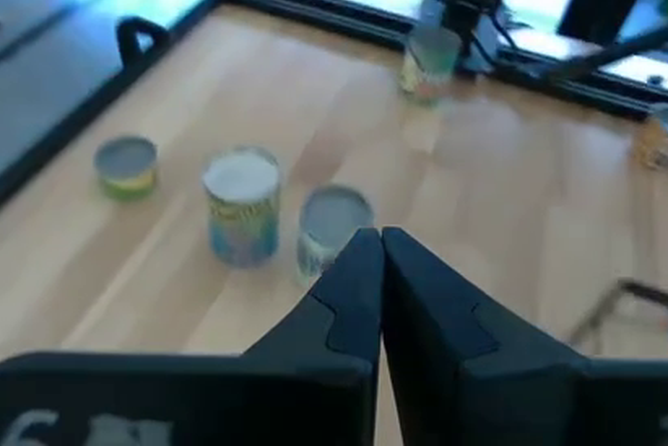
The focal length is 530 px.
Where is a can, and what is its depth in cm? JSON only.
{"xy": [241, 174], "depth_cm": 46.3}
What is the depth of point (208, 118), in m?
0.650
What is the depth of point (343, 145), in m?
0.636
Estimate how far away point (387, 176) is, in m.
0.607
